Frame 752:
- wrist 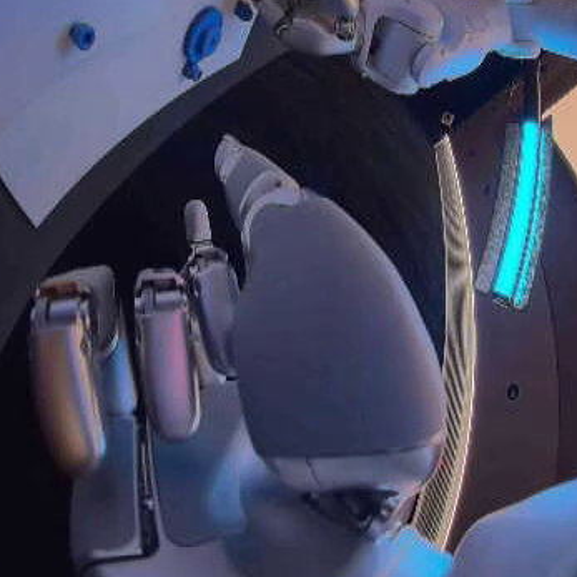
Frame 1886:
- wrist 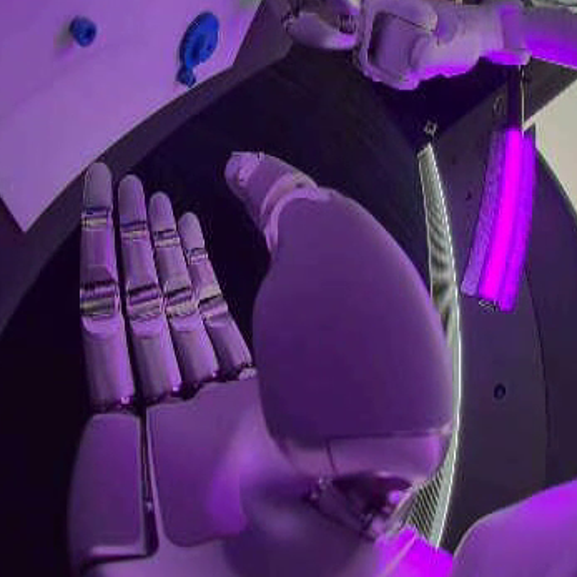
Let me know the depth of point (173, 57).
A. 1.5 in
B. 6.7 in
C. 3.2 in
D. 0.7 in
B

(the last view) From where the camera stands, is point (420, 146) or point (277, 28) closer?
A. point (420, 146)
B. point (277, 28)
B

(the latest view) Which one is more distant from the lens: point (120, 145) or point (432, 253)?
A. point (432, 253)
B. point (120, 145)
A

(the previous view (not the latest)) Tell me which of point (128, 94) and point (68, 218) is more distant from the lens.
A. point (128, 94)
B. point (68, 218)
B

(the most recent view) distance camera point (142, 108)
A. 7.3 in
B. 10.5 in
A

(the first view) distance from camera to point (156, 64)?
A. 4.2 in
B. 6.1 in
B

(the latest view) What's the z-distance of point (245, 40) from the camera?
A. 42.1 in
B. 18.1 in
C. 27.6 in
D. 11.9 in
D

